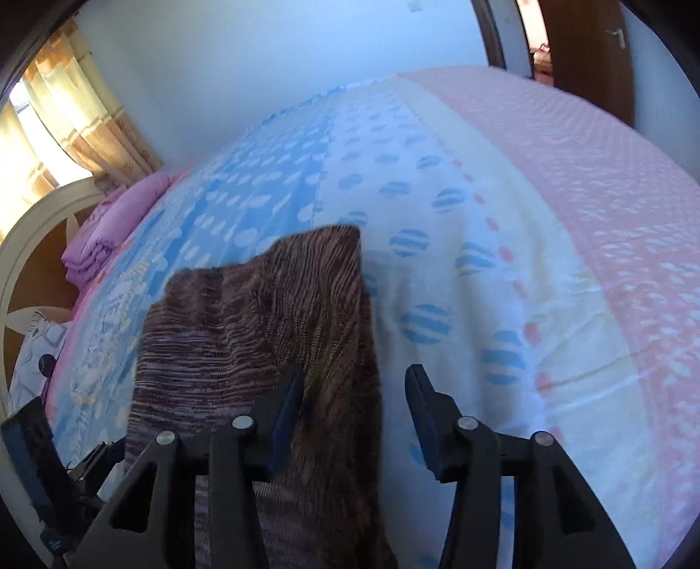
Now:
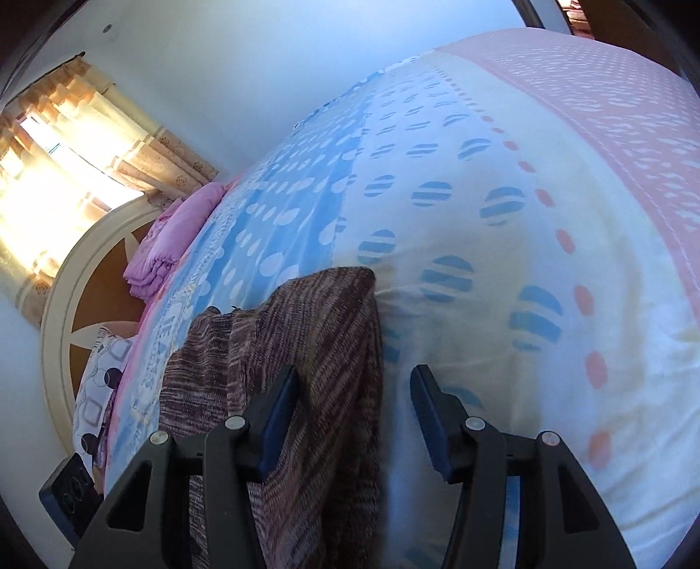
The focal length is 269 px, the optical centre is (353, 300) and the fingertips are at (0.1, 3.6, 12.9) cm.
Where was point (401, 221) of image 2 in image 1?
[372, 205]
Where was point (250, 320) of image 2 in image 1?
[247, 267]
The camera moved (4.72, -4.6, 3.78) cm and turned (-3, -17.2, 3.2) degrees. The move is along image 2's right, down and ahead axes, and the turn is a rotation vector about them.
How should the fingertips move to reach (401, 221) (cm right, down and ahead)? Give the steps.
In image 1: (372, 205)
Lens distortion: small
Corrected for the turn = (372, 205) rotated by (3, 17.2, -3.2) degrees = (452, 178)
Parallax in x = 452 - 401 = 51 px
Pixels from centre = 452 - 353 = 99 px
Depth = (focal length × move right - pixels from centre × move ahead) / parallax = (269 × 4.72 - 99 × 3.78) / 51 = (1269.68 - 374.22) / 51 = 895.46 / 51 = 17.6 cm
Right of the camera ≈ 3.3 cm
Down from the camera ≈ -5.4 cm
Offset = (right, down, depth) - fingertips = (3.3, -5.4, 17.6) - (0.1, 3.6, 12.9) = (3.2, -9.0, 4.7) cm
If I closed now, would that point be between the fingertips? no
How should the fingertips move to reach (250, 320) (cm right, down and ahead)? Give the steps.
In image 1: (247, 267)
Lens distortion: small
Corrected for the turn = (247, 267) rotated by (3, 17.2, -3.2) degrees = (330, 259)
Parallax in x = 330 - 250 = 80 px
Pixels from centre = 330 - 353 = -23 px
Depth = (focal length × move right - pixels from centre × move ahead) / parallax = (269 × 4.72 - (-23) × 3.78) / 80 = (1269.68 - (-86.94)) / 80 = 1356.62 / 80 = 17.0 cm
Right of the camera ≈ -6.9 cm
Down from the camera ≈ 1.3 cm
Offset = (right, down, depth) - fingertips = (-6.9, 1.3, 17.0) - (0.1, 3.6, 12.9) = (-7.0, -2.3, 4.1) cm
If I closed now, would that point be between the fingertips? no
